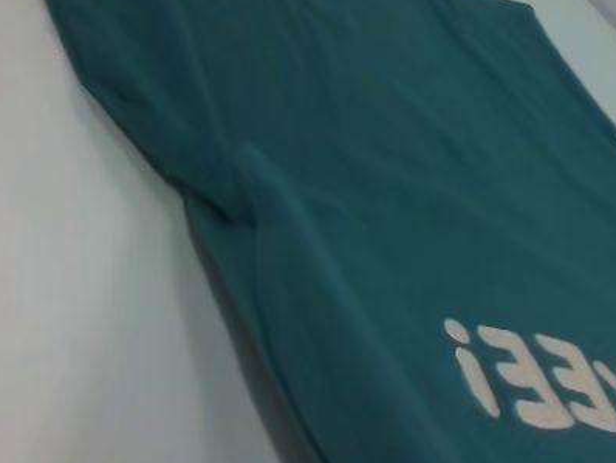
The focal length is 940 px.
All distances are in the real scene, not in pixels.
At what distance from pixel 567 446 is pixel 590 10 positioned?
810 mm

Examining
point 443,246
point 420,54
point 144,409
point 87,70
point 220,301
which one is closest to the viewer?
point 144,409

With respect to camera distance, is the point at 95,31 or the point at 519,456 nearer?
the point at 519,456

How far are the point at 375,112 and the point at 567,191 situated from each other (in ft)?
0.53

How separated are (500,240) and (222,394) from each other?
8.92 inches

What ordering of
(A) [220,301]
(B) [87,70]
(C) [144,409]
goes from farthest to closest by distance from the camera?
1. (B) [87,70]
2. (A) [220,301]
3. (C) [144,409]

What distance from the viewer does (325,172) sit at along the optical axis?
0.44m

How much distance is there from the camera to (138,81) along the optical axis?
0.40 meters

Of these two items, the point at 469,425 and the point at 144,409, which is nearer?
the point at 144,409

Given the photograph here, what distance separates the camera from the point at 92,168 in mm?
349

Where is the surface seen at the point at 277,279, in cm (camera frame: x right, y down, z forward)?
(-1.1, 1.7, 33.0)

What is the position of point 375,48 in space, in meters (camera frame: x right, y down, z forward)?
(0.041, -0.113, 0.578)

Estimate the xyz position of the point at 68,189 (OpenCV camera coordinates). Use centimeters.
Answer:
(-8.3, -1.5, 33.3)

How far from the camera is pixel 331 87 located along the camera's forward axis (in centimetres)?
50.3

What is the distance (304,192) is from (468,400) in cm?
11.2

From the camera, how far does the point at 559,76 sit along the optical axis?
0.77 metres

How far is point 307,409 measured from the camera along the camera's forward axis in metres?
0.30

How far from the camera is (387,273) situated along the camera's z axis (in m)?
0.40

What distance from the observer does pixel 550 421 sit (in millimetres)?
385

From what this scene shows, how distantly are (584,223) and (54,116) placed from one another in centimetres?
34.2

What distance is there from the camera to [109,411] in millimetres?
274

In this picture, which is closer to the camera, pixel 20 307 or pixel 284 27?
pixel 20 307

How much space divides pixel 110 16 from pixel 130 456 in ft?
0.76
